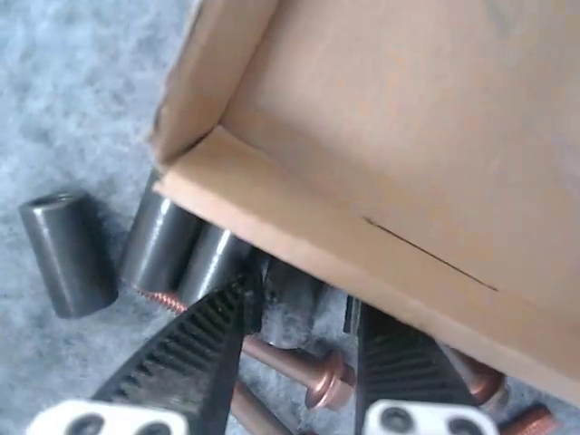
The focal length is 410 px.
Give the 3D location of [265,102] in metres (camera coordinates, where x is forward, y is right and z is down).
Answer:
(0.135, -0.007, -0.037)

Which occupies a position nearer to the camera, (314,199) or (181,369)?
(181,369)

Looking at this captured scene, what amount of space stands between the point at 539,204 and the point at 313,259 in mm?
86

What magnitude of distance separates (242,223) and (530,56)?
10.4cm

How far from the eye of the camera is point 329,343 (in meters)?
0.16

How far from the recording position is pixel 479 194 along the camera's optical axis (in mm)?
142

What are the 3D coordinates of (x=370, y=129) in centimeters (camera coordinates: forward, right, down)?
(13.8, 2.8, -2.8)

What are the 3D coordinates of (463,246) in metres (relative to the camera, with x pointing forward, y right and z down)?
(0.147, 0.063, 0.011)

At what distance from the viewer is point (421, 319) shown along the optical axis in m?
0.12

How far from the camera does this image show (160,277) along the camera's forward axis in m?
0.14

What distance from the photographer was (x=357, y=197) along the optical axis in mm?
144

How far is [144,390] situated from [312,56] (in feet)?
0.34

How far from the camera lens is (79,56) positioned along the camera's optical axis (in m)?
0.13

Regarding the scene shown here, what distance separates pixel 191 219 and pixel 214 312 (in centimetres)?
4.1

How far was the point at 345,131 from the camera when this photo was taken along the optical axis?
0.453 ft

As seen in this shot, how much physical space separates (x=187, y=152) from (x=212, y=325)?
51mm

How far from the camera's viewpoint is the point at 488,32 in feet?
0.42

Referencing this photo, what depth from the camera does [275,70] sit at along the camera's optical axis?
0.434ft

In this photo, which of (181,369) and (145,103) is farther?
(145,103)

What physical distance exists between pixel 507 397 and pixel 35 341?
0.18 metres

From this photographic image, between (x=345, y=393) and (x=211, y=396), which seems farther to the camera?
(x=345, y=393)
